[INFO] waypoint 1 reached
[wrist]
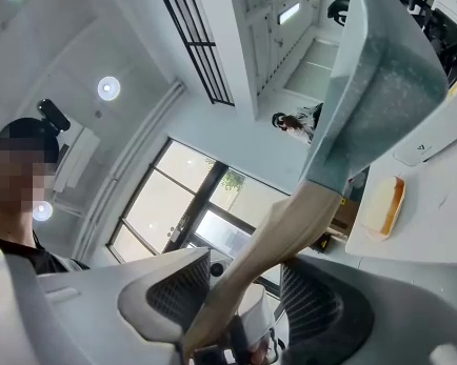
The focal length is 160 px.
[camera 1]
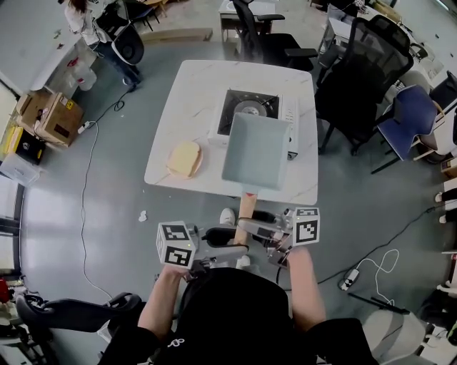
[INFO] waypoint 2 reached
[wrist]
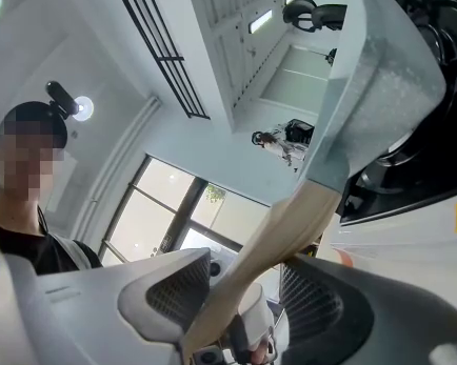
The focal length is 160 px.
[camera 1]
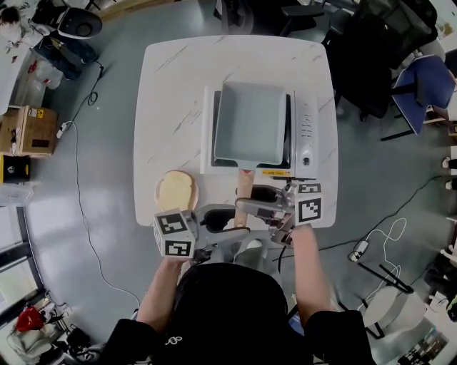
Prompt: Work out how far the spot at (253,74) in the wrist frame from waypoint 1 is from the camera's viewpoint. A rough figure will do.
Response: Estimated at 243 cm.

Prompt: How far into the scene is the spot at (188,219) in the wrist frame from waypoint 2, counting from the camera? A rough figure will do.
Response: Around 324 cm.

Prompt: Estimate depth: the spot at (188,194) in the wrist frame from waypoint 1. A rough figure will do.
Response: Looks like 353 cm.

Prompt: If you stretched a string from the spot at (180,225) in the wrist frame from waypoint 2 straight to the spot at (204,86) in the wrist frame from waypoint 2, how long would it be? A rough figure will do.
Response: It comes to 266 cm.

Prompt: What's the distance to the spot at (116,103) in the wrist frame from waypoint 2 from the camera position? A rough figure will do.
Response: I'd say 319 cm.

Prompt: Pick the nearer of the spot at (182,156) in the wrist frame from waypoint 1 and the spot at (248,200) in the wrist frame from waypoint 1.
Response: The spot at (248,200) in the wrist frame from waypoint 1, it seems.

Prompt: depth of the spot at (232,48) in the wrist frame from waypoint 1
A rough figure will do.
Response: Estimated at 186 cm.

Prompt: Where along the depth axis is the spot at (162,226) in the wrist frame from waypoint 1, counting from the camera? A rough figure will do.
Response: It's 353 cm away.

